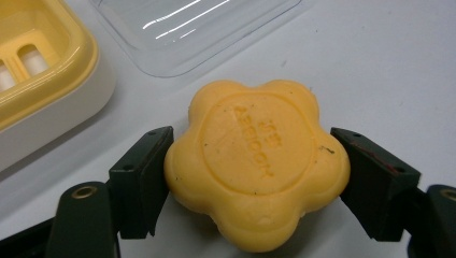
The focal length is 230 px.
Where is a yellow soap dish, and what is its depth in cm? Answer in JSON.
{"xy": [57, 81], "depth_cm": 9.0}
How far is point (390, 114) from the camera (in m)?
0.120
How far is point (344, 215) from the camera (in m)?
0.099
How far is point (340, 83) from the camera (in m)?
0.129
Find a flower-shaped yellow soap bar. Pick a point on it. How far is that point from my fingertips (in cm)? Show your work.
Where the fingertips would meet: pixel (248, 144), depth ~ 11.4 cm
Flower-shaped yellow soap bar: pixel (257, 166), depth ~ 6.5 cm
Ahead = object depth - fingertip depth = 6.5 - 11.4 = -4.9 cm
Right of the fingertips ~ -0.1 cm
Down from the fingertips ~ 0.3 cm
Distance = sqrt(ahead**2 + right**2 + down**2) = sqrt((-4.9)**2 + (-0.1)**2 + 0.3**2) = 4.9 cm
